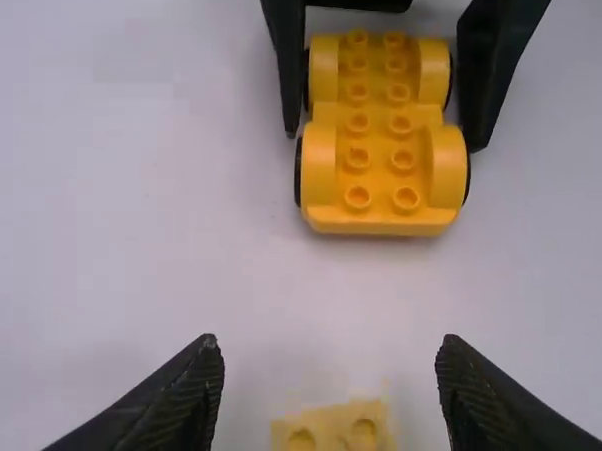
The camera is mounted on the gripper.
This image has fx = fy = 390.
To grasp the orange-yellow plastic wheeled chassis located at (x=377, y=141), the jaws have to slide right.
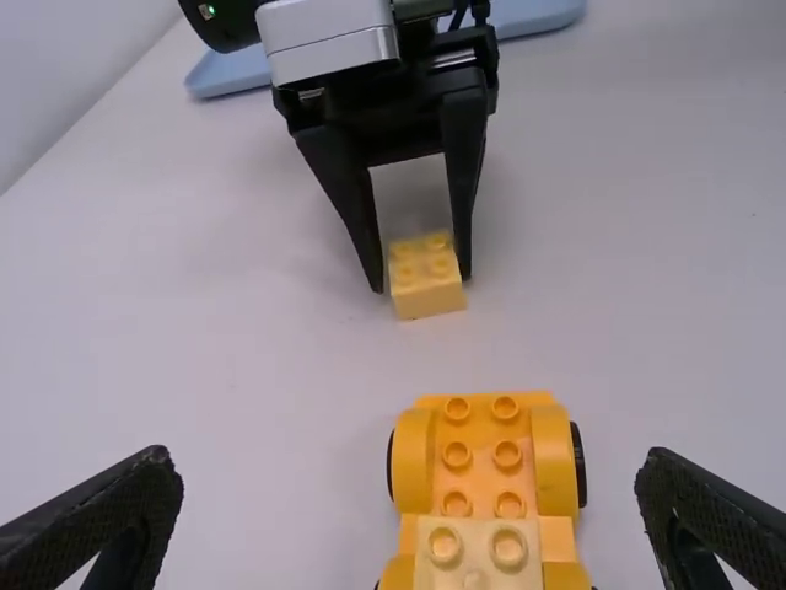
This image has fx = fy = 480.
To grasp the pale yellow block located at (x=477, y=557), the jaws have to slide right.
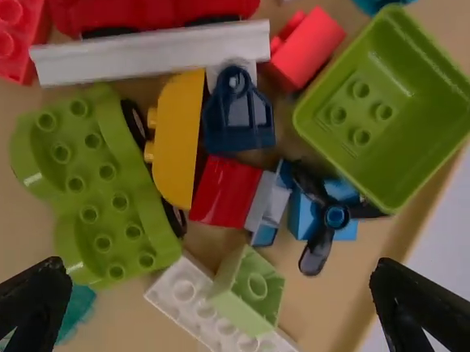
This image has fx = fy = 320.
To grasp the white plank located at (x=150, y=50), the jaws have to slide left.
